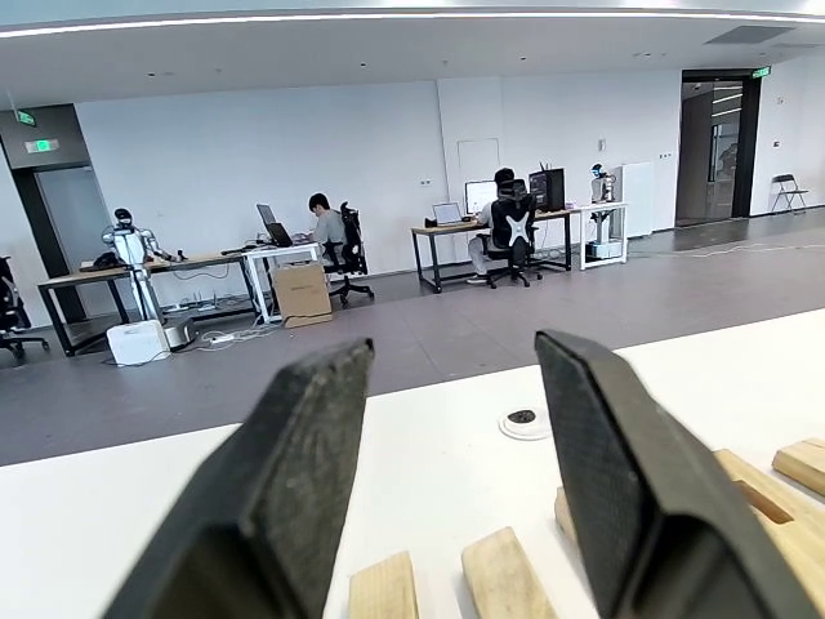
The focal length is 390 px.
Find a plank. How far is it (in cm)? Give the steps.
Pixel: (382, 589)
Edges: (349, 585), (414, 585)
Size in the image = 414 − 349 = 65 px
Physical size ≈ 4.1 cm
Depth = focal length × physical size ÷ size in the image = 390 × 4.1 ÷ 65 = 24.6 cm
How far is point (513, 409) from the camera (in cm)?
43.6
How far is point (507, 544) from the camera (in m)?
0.25
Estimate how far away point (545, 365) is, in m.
0.09
